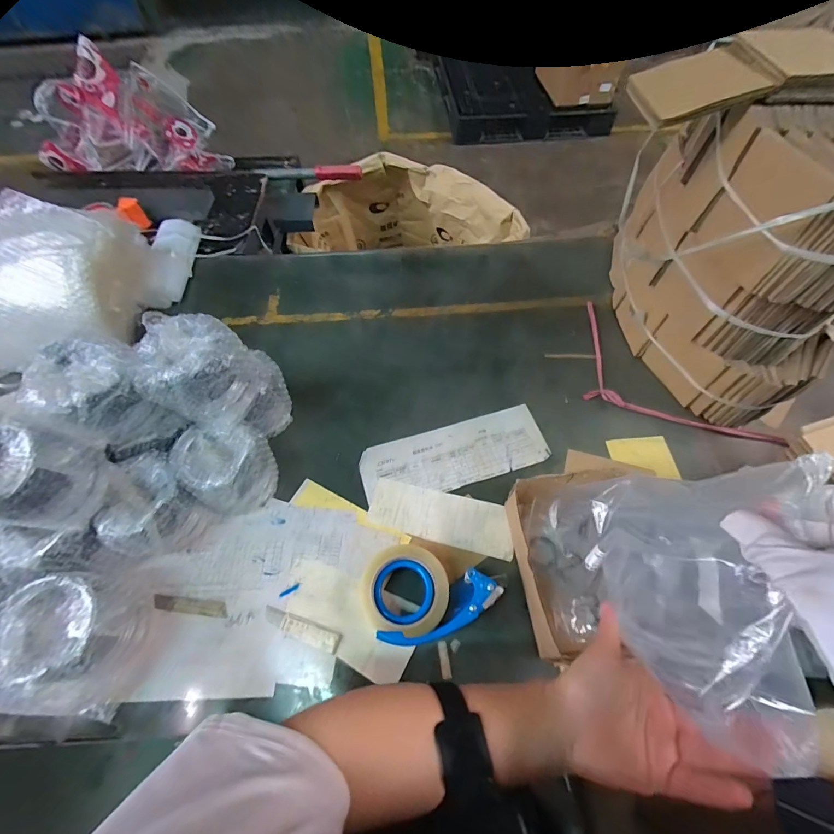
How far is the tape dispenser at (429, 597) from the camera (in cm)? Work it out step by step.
Endpoints: (362, 590), (504, 590)
Physical size: about 17.6 cm
Size in the image = 504 - 362 = 142 px
Focal length: about 390 px
Depth = focal length * physical size / size in the image = 390 * 17.6 / 142 = 48.3 cm
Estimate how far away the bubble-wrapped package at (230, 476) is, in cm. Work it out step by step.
Endpoints: (170, 466), (277, 466)
Physical size: about 15.3 cm
Size in the image = 277 - 170 = 107 px
Depth = focal length * physical size / size in the image = 390 * 15.3 / 107 = 55.8 cm
